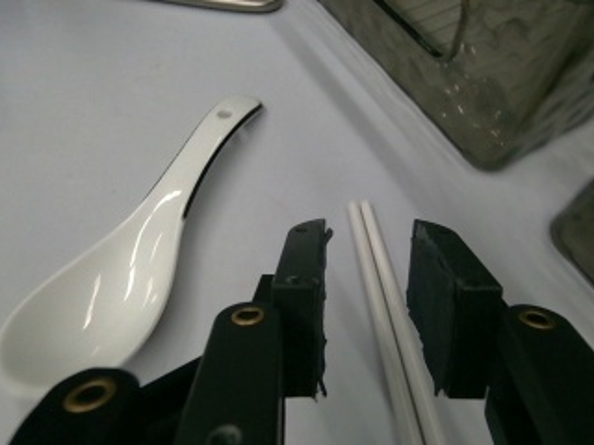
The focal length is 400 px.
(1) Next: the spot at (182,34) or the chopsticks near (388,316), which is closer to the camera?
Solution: the chopsticks near (388,316)
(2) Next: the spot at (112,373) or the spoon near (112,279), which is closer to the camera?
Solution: the spot at (112,373)
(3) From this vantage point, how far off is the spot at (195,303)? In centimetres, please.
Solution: about 14.5 cm
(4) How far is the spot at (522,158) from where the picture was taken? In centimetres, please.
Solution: about 16.0 cm
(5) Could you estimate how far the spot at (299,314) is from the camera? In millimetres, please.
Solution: about 71 mm
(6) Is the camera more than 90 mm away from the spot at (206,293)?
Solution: yes
